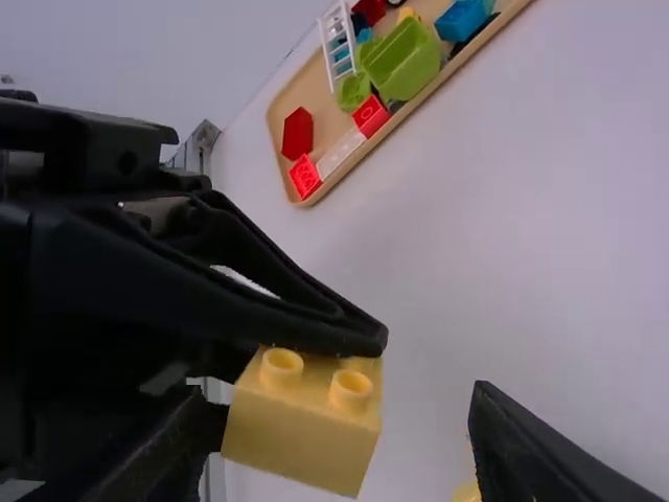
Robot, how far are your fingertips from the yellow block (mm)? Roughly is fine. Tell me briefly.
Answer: My estimate: 13 mm.
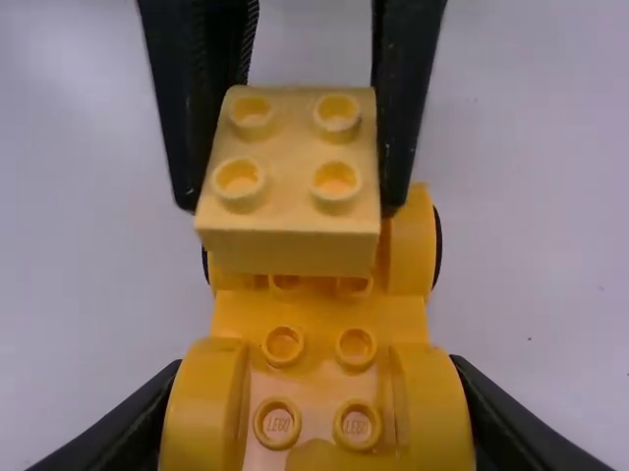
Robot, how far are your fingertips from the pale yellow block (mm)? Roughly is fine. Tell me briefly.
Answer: My estimate: 50 mm.
